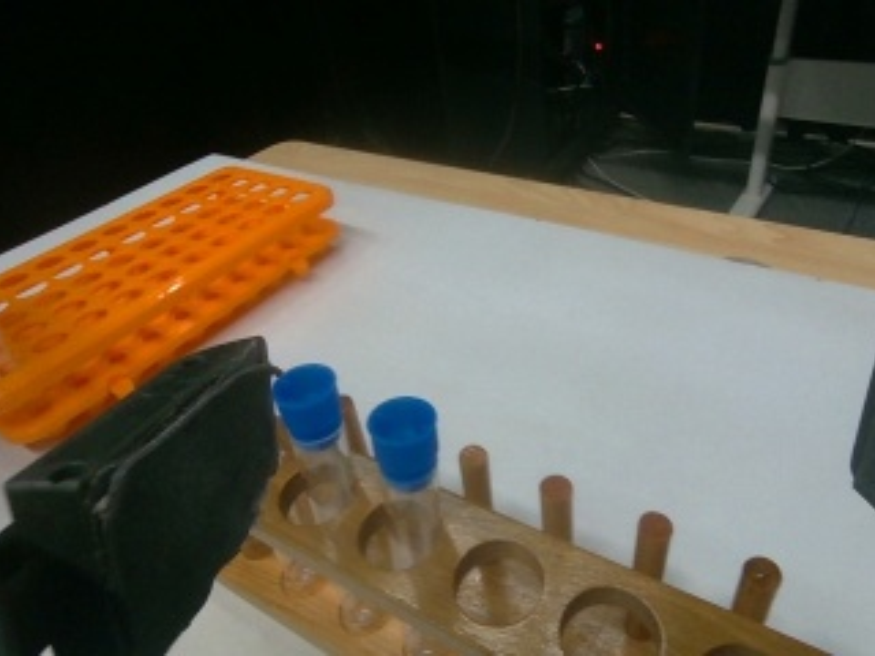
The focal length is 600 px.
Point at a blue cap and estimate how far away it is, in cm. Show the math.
Pixel: (403, 416)
Edges: (401, 397), (401, 487)
Size in pixels = 487 − 397 = 90 px
Physical size ≈ 2.1 cm
Depth = focal length × physical size / size in pixels = 600 × 2.1 / 90 = 14.0 cm
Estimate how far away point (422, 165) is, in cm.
61.1
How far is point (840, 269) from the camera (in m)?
0.410
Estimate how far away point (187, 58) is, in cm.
127.3
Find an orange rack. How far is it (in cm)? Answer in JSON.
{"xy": [110, 304], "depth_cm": 33.2}
